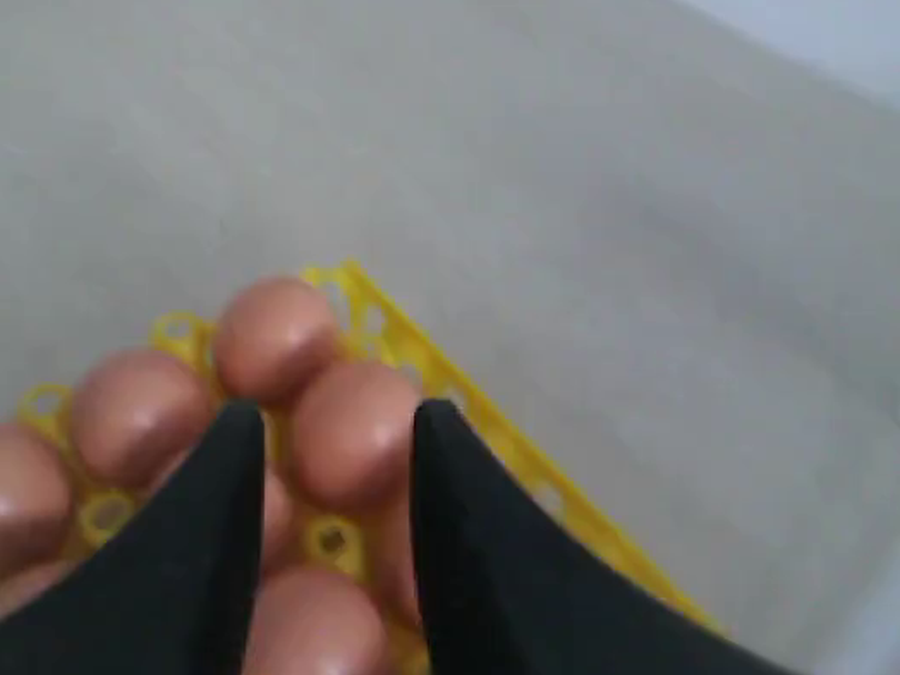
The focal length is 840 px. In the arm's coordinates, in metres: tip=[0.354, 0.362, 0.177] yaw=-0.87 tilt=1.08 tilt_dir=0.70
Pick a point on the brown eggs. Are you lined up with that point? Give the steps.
Brown eggs: pixel (272, 337)
Going straight down, the gripper lands: below the image
Error right in the image ≈ -0.023 m
Error up in the image ≈ 0.099 m
Image right, in the arm's axes = (cos(yaw), sin(yaw)) = (cos(-0.87), sin(-0.87)) = (0.645, -0.764)
Image up, in the arm's axes = (-sin(yaw), cos(yaw)) = (0.764, 0.645)
Move = error right × image right + error up × image up = -0.023 × (0.645, -0.764) + 0.099 × (0.764, 0.645) = (0.061, 0.081) m
New position = tip + move = (0.354, 0.362) + (0.061, 0.081) = (0.415, 0.443) m
Length of the move = √(0.061² + 0.081²) = 0.101 m
Lined up (within 0.02 m)? 0.101 ≥ 0.02, so no
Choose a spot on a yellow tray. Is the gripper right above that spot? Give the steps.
Yellow tray: pixel (358, 282)
Going straight down, the gripper lands: below the image
Error right in the image ≈ 0.007 m
Error up in the image ≈ 0.172 m
Image right, in the arm's axes = (cos(yaw), sin(yaw)) = (cos(-0.87), sin(-0.87)) = (0.645, -0.764)
Image up, in the arm's axes = (-sin(yaw), cos(yaw)) = (0.764, 0.645)
Move = error right × image right + error up × image up = 0.007 × (0.645, -0.764) + 0.172 × (0.764, 0.645) = (0.136, 0.106) m
New position = tip + move = (0.354, 0.362) + (0.136, 0.106) = (0.490, 0.468) m
Length of the move = √(0.136² + 0.106²) = 0.172 m
Lined up (within 0.02 m)? 0.172 ≥ 0.02, so no
